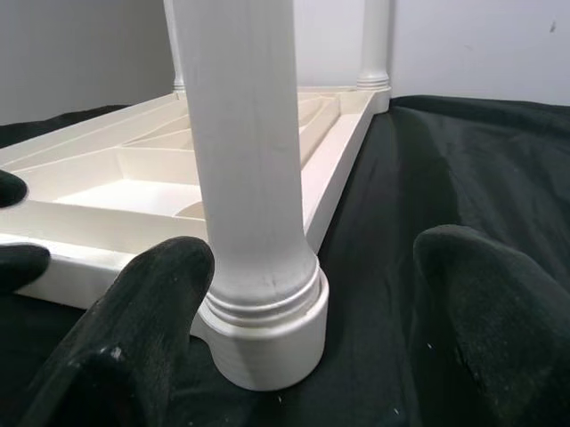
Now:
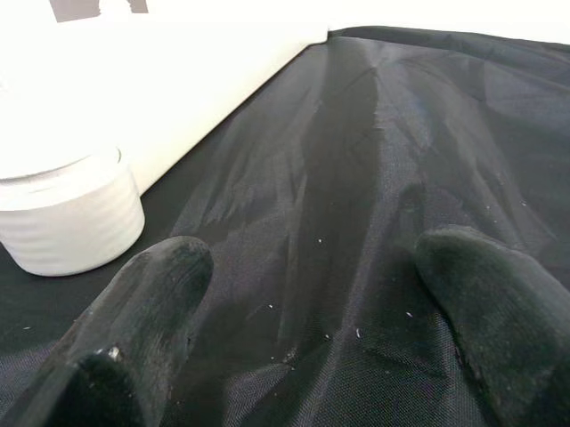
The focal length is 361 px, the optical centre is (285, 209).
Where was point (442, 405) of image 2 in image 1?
out of view
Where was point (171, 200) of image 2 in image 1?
hidden
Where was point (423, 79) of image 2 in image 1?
[491, 166]
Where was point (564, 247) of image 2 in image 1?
out of view
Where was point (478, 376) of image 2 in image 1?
on the gripper
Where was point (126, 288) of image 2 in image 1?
on the gripper
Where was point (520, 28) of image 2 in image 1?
out of view
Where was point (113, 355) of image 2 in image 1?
on the gripper
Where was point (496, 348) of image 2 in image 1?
on the gripper
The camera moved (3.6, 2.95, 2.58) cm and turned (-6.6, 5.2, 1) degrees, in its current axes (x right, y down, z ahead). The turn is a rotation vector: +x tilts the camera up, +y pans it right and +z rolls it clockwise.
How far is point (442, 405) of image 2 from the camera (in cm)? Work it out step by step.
Match in image 1: out of view, so can't triangulate
Depth by eye ~ 7.9 cm
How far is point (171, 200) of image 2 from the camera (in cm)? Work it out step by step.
Match in image 1: hidden, so can't triangulate
Depth by eye ~ 17.3 cm
